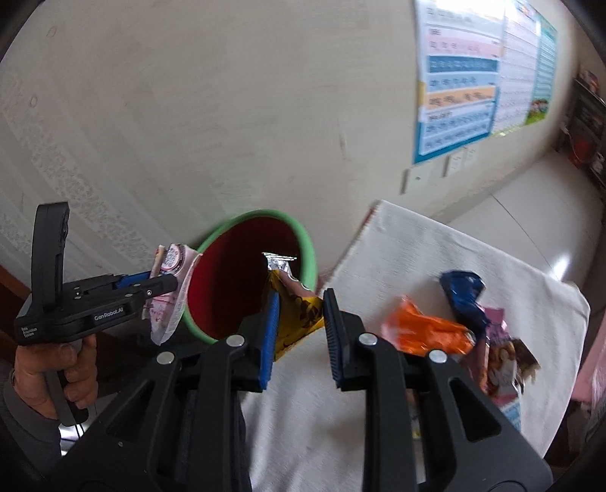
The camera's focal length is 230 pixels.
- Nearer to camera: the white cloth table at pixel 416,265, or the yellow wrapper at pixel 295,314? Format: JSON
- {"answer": "yellow wrapper"}
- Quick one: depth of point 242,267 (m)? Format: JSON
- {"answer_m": 0.496}
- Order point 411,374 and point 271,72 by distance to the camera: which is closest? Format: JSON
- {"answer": "point 411,374"}
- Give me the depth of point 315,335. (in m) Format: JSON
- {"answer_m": 0.301}
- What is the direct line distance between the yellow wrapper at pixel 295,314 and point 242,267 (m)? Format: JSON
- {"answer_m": 0.398}
